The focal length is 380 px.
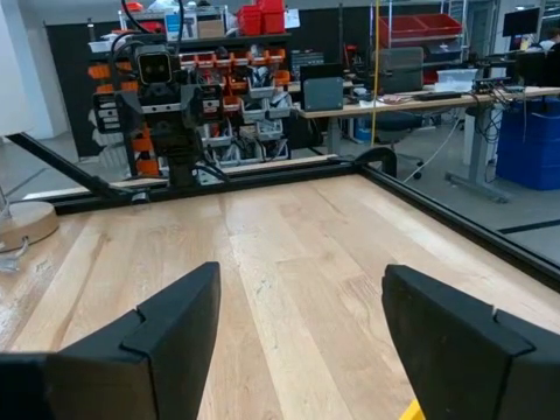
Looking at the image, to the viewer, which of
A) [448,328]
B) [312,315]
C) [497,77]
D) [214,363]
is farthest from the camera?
[497,77]

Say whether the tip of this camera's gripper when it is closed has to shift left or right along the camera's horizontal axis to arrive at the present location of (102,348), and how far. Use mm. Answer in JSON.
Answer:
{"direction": "left", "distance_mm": 33}

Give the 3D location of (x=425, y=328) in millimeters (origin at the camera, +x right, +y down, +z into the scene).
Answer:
(31, 25, 82)

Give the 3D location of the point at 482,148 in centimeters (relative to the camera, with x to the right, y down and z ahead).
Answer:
(165.8, -50.4, 316.2)

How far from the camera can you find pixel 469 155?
3451 mm

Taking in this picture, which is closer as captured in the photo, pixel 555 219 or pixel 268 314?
pixel 268 314

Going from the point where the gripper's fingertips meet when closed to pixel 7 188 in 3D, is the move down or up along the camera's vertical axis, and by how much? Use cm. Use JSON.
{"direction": "up", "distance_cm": 5.7}

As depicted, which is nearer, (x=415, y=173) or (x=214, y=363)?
(x=214, y=363)

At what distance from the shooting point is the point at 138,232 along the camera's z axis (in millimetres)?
604

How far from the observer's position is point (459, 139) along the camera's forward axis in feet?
14.149

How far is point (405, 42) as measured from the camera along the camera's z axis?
4.134m

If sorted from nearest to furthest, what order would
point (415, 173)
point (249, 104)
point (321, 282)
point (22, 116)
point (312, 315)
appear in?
point (312, 315) < point (321, 282) < point (22, 116) < point (249, 104) < point (415, 173)

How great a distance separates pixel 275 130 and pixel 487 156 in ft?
6.326

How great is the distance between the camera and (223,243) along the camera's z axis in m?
0.548

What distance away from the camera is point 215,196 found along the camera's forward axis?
750mm

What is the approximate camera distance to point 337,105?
7.973 feet

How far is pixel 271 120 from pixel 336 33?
3132 mm

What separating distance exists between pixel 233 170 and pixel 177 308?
2.583 feet

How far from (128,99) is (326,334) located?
39.9cm

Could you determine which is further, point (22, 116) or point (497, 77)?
point (497, 77)

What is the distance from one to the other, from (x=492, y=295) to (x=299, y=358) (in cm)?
21.5

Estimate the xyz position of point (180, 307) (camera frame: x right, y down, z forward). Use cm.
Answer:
(-2.0, 1.9, 7.4)

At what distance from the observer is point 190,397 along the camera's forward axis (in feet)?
0.257

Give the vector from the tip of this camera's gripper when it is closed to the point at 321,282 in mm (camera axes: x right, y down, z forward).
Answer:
(41, 64, 325)

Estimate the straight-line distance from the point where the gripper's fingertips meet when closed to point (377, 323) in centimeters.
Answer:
28.3

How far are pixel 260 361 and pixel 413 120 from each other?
11.251 feet

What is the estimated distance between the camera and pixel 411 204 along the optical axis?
638 millimetres
